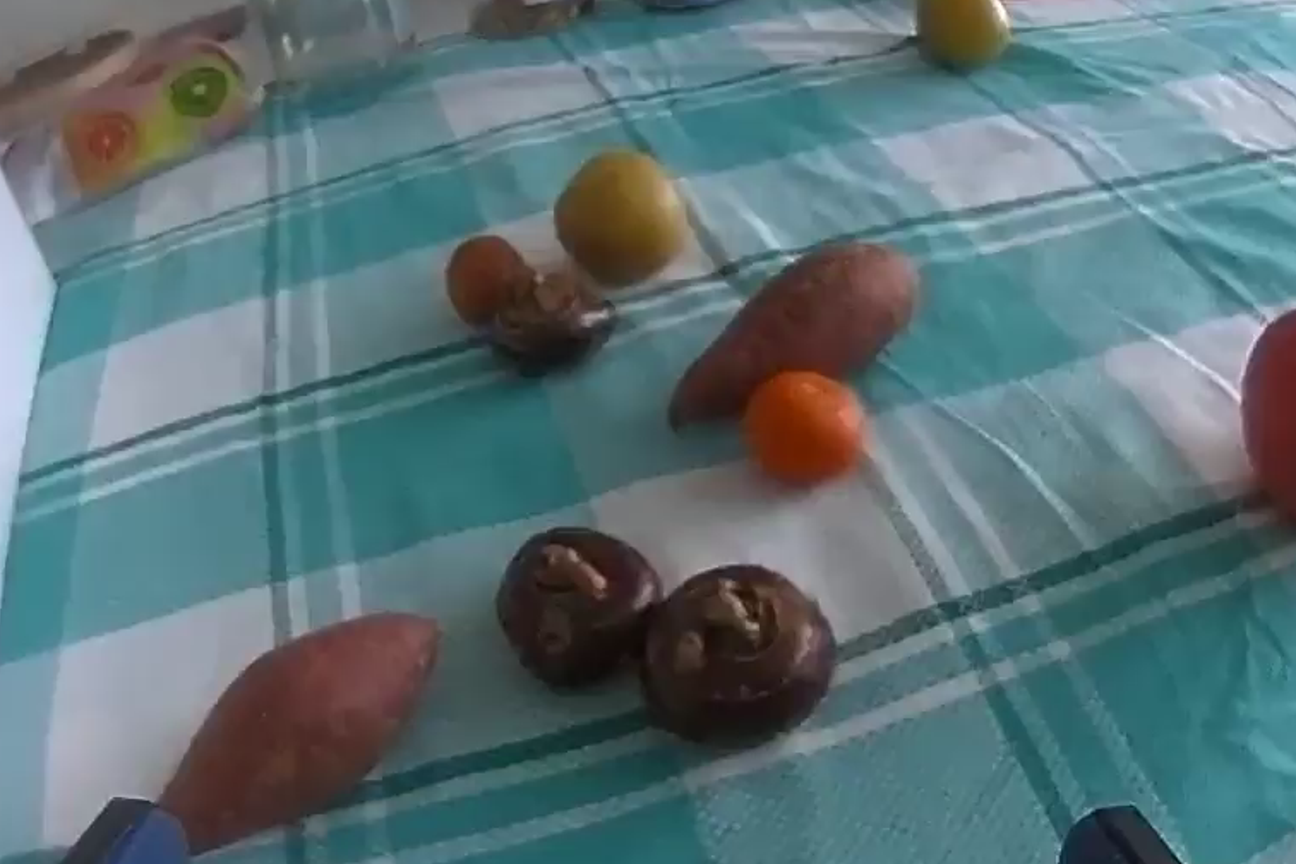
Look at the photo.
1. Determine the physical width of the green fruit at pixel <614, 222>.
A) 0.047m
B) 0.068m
A
